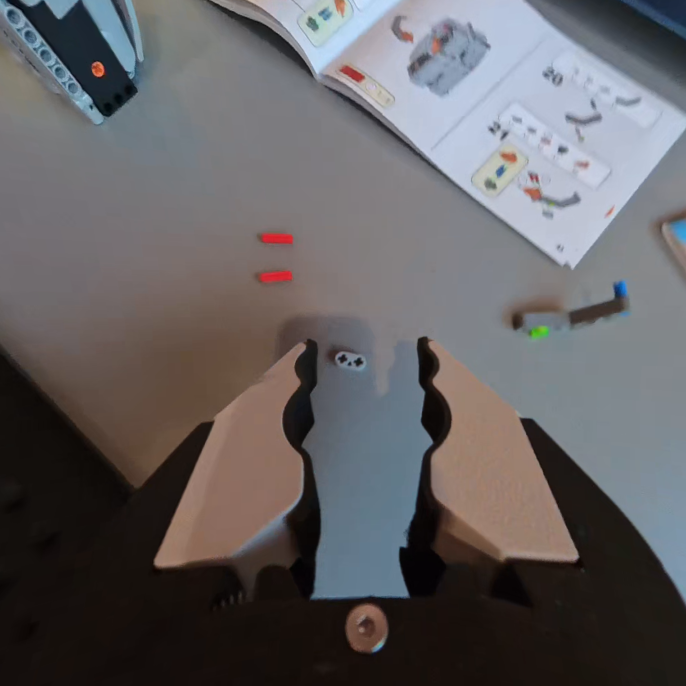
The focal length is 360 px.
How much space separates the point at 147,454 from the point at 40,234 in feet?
0.447

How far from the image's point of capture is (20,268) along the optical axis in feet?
0.697

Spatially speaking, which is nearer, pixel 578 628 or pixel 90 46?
pixel 578 628

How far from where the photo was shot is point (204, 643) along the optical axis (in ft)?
0.153

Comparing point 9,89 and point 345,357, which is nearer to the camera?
point 345,357

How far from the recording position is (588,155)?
20.8 cm

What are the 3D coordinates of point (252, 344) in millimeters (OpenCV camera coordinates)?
(-45, 3, 192)

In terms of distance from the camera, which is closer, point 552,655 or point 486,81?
point 552,655

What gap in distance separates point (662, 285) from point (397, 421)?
0.162 m

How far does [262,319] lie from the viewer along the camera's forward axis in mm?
196

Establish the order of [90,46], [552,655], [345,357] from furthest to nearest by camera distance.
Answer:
[90,46], [345,357], [552,655]

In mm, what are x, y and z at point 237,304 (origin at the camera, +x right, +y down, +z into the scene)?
(-54, -18, 199)

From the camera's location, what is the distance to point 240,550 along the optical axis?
0.204 feet

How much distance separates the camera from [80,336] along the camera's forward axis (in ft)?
0.654

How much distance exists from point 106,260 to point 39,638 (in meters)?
0.173

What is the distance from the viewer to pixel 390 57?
0.738ft

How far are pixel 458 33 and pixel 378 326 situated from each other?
186 mm

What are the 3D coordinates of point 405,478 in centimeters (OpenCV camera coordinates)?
(3.1, 6.7, 16.7)

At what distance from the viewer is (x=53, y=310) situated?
0.204m

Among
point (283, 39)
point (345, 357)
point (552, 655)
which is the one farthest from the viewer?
point (283, 39)

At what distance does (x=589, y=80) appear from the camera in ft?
0.729

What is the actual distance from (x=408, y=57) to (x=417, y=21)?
0.090 ft
